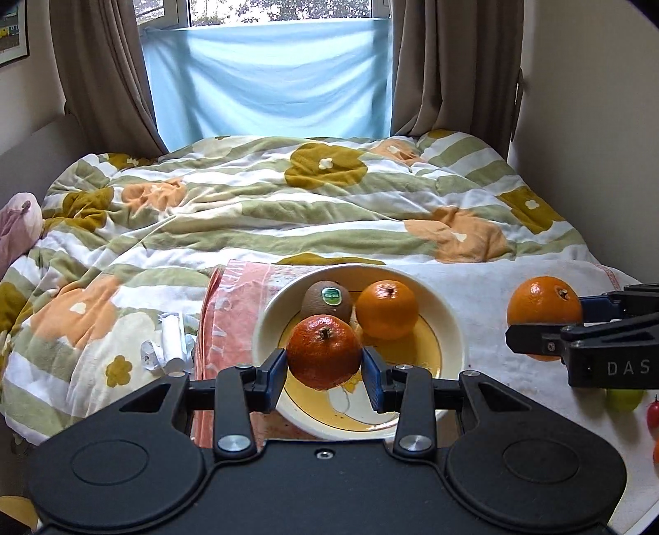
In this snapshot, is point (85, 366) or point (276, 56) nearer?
point (85, 366)

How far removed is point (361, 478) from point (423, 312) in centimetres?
28.3

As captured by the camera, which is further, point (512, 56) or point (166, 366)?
point (512, 56)

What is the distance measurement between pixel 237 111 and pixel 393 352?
142.7 centimetres

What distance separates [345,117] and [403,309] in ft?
4.486

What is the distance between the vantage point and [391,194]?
0.822 meters

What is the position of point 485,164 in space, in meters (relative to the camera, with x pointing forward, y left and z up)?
(0.969, -0.600, 0.455)

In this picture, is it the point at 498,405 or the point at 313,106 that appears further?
the point at 313,106

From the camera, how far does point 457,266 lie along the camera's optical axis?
0.399 meters

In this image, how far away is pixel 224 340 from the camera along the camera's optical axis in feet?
1.020

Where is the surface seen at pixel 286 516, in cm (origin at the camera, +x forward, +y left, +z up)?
(4.3, 0.7, -4.1)

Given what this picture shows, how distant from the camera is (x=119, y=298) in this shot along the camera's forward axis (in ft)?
2.020

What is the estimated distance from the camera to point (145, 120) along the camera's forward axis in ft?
3.626

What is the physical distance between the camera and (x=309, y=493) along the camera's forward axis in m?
0.049

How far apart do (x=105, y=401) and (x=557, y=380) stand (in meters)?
0.706

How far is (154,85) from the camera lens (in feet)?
3.583

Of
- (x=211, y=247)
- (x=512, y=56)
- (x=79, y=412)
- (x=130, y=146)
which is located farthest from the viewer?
(x=130, y=146)

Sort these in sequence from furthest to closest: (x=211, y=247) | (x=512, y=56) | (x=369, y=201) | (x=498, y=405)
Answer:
1. (x=512, y=56)
2. (x=369, y=201)
3. (x=211, y=247)
4. (x=498, y=405)

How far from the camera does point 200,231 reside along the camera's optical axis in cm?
77.1

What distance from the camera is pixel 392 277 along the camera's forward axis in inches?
13.16

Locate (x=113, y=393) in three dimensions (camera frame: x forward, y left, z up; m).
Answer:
(0.450, 0.396, -0.201)

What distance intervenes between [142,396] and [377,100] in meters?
1.575

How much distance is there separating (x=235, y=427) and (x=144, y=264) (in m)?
0.788
